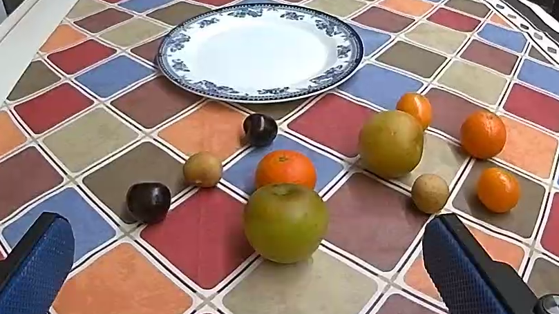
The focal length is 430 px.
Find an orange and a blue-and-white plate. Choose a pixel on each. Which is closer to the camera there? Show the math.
Orange: pixel (281, 168), depth ≈ 27.2 cm
Blue-and-white plate: pixel (243, 52), depth ≈ 46.0 cm
Comparison: 27.2 < 46.0
Closer to the camera: orange
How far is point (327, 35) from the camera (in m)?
0.477
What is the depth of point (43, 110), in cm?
38.6
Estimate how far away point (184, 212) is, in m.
0.282
